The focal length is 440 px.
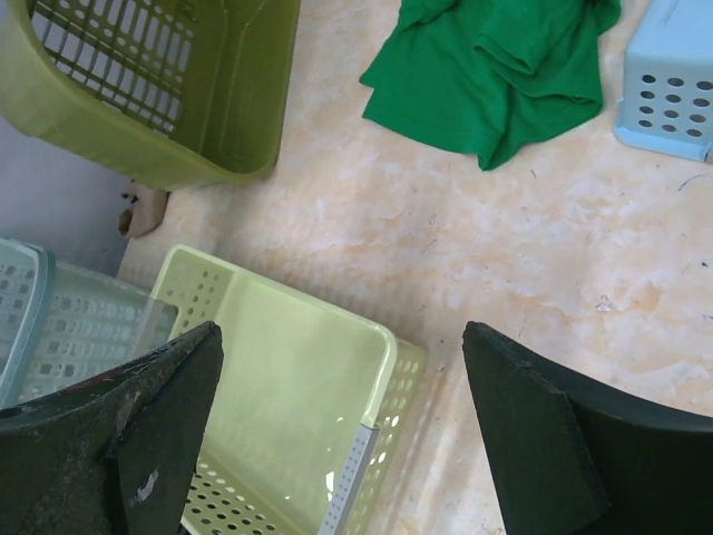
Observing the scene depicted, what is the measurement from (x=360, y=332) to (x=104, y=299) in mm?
282

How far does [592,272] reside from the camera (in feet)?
1.01

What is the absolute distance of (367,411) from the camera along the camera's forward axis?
0.29 meters

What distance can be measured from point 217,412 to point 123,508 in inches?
16.53

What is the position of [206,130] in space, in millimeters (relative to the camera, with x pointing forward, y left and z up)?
(607, 209, 196)

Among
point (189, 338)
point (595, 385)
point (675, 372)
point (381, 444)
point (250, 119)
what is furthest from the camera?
point (250, 119)

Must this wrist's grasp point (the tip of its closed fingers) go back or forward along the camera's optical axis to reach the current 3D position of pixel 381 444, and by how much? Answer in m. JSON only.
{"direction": "forward", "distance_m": 0.172}

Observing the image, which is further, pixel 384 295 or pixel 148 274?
pixel 148 274

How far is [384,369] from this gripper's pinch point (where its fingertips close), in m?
0.15

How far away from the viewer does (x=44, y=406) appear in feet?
0.26

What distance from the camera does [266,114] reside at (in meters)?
0.55

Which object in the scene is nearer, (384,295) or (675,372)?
(675,372)

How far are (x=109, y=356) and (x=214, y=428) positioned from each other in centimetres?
13.8

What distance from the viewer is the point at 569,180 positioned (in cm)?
33.4

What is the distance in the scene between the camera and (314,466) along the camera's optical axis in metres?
0.39

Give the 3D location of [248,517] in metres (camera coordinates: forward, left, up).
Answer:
(0.375, 0.093, -0.214)

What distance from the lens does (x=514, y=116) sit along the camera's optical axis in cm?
36.0

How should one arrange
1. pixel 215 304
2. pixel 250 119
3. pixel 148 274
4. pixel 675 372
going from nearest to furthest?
1. pixel 675 372
2. pixel 215 304
3. pixel 250 119
4. pixel 148 274

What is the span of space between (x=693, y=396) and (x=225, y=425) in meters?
0.41

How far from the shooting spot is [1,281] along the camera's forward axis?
1.883ft

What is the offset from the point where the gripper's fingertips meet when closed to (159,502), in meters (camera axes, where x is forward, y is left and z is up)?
(-0.050, 0.041, -0.033)

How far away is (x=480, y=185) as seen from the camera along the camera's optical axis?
14.70 inches

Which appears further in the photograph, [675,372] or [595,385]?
[675,372]

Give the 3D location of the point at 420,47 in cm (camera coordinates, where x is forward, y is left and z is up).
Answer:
(43.4, -6.4, 22.4)

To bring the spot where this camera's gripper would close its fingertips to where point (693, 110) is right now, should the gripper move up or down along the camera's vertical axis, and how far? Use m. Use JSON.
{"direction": "up", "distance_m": 0.119}

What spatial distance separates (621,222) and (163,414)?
318 mm

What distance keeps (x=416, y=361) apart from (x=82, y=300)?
34.4cm
